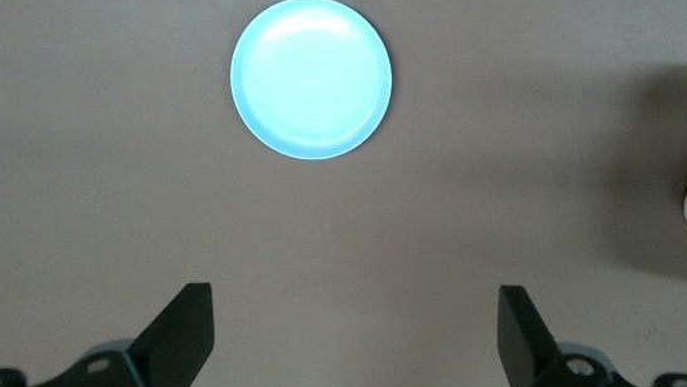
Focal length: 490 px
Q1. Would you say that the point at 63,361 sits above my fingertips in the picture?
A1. Nope

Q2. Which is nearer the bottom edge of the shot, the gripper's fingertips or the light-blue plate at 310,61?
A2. The gripper's fingertips

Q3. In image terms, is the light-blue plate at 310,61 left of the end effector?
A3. Yep

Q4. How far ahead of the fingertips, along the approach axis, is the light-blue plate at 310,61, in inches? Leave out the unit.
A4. 16.2

